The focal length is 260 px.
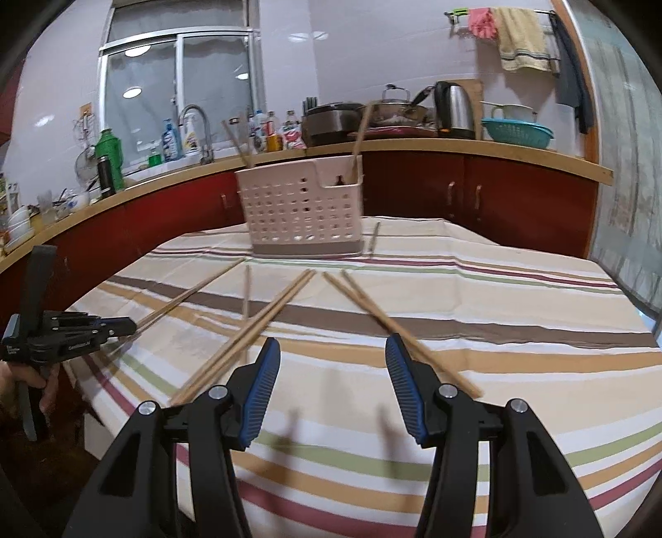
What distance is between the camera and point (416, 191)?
71.1 centimetres

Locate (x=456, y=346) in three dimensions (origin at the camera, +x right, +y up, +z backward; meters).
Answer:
(0.105, -0.056, -0.191)

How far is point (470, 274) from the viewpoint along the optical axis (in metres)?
0.29

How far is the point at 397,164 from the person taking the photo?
72.4 cm

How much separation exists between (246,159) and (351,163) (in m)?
0.17

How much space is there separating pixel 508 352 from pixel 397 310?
119 millimetres

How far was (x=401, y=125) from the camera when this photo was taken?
874 mm

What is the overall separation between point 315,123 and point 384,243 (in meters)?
0.98

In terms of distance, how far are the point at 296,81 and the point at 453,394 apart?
1.95 metres

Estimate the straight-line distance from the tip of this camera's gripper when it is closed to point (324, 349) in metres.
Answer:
0.09

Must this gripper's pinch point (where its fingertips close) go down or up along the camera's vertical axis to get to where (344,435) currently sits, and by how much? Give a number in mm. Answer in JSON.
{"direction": "down", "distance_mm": 62}

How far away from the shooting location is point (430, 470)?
10.7 cm

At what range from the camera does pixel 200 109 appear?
37.72 inches

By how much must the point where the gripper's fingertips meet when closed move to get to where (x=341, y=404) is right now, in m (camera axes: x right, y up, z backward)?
(0.006, -0.050, -0.032)

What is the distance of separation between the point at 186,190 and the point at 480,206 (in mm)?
938

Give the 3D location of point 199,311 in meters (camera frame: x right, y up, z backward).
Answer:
(-0.162, -0.039, -0.279)

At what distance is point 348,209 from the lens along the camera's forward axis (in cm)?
34.2

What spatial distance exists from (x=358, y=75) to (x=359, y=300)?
1627mm

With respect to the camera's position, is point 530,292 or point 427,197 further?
point 427,197

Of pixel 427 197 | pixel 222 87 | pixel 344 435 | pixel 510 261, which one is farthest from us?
pixel 222 87

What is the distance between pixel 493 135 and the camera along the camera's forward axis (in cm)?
68.5

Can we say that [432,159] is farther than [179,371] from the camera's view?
Yes

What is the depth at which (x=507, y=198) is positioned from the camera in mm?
504

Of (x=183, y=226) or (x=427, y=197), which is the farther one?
(x=183, y=226)

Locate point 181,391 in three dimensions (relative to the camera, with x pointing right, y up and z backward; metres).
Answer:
(-0.127, -0.094, -0.172)

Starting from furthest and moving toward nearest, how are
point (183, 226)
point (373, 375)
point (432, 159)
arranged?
1. point (183, 226)
2. point (432, 159)
3. point (373, 375)

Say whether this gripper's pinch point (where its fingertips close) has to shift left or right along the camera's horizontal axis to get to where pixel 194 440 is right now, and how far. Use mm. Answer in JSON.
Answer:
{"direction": "left", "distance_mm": 40}
